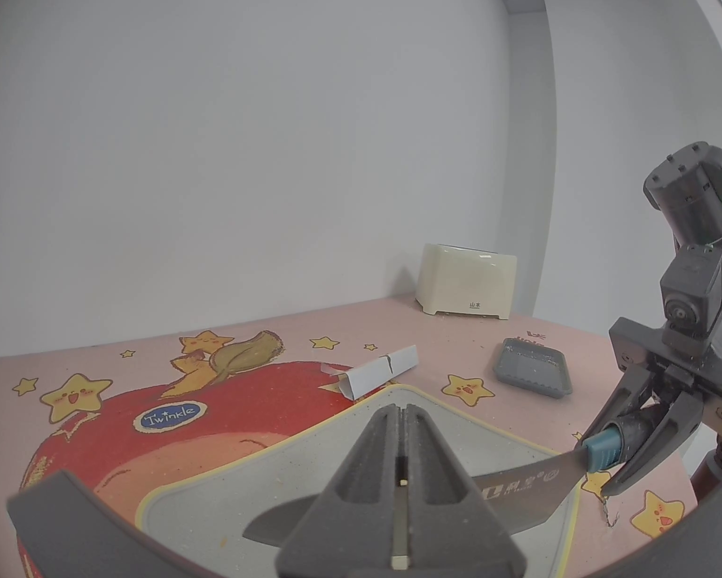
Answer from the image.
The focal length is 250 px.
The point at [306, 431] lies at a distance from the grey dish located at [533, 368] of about 30.7 centimetres.
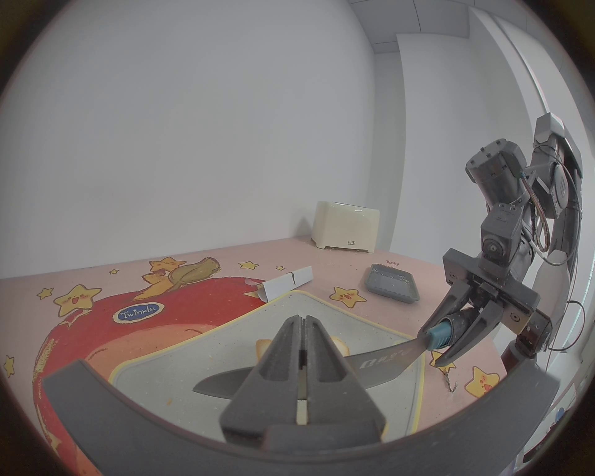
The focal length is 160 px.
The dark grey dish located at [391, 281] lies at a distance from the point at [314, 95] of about 73.5 centimetres.
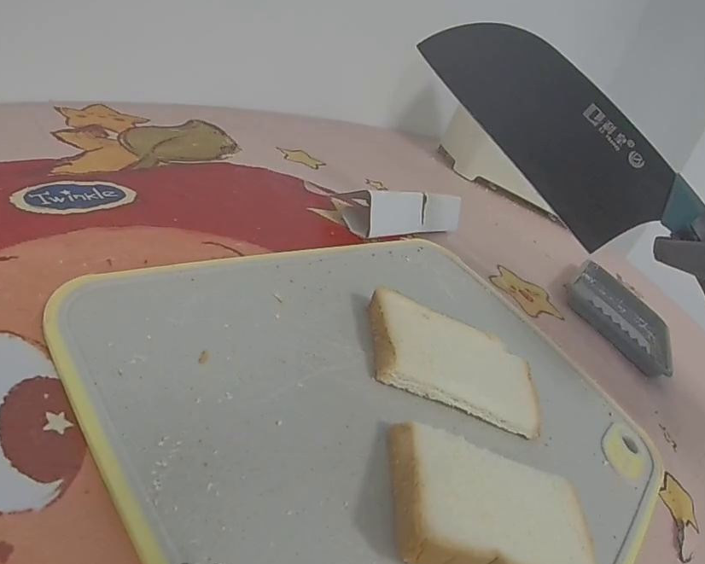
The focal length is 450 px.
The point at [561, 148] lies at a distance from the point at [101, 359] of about 25.8 centimetres.
